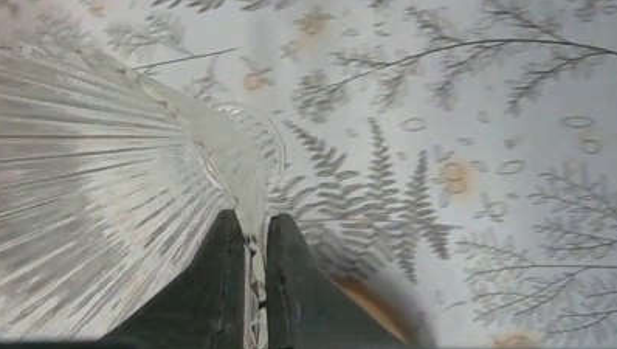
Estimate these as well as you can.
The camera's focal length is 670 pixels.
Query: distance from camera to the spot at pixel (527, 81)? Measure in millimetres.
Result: Roughly 280 mm from the viewpoint.
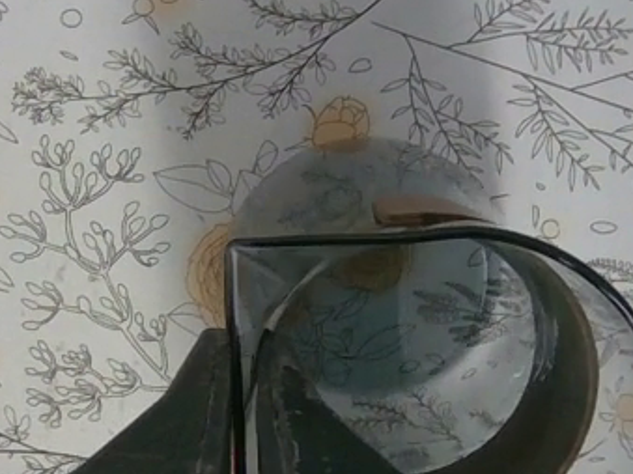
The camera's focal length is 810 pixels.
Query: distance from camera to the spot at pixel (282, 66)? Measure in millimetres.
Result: Roughly 251 mm from the viewpoint.
